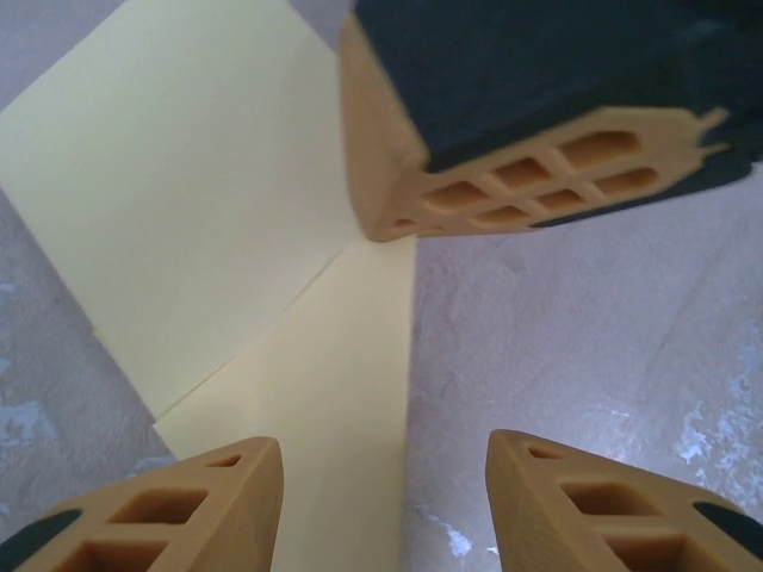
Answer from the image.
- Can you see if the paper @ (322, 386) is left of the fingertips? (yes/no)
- yes
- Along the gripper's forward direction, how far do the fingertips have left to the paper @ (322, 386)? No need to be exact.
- 45 mm
